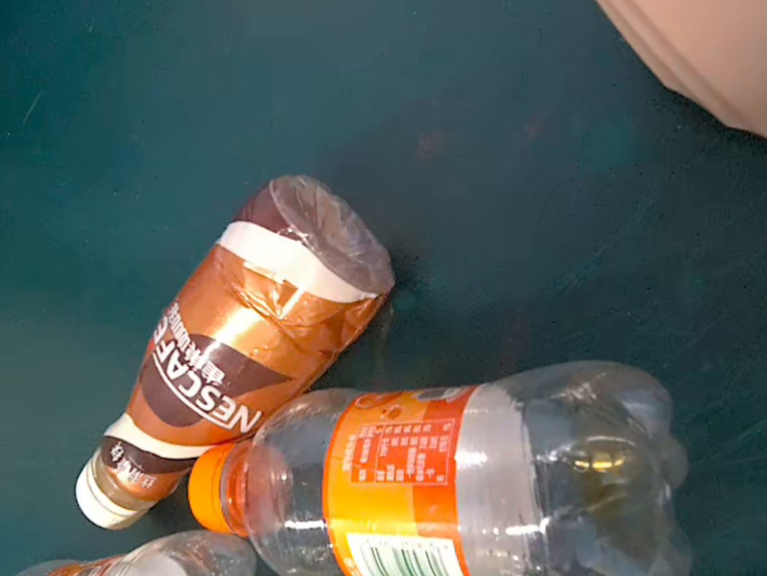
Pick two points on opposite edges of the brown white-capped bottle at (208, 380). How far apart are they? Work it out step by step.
Physical size ~ 16.4 cm
Edges: (90, 518), (353, 211)
Apparent size = sqrt((353 - 90)**2 + (518 - 211)**2) = 404 px
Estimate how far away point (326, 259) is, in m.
0.213
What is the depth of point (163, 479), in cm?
26.9
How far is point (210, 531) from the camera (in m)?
0.246
